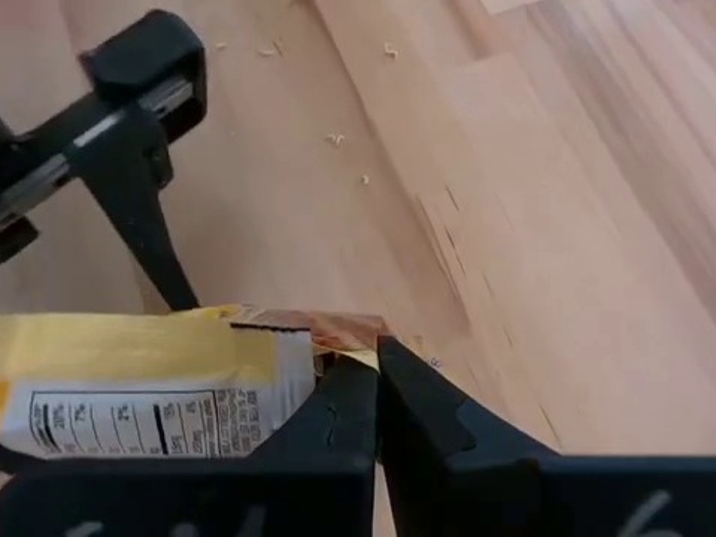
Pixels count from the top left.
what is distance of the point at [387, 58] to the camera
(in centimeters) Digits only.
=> 27.3
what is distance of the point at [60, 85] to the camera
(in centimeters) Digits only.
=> 25.4
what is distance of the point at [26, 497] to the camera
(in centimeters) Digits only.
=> 3.4
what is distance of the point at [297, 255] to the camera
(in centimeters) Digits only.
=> 23.3
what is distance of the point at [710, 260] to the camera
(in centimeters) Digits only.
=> 24.8
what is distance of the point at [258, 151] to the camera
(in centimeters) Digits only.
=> 24.9
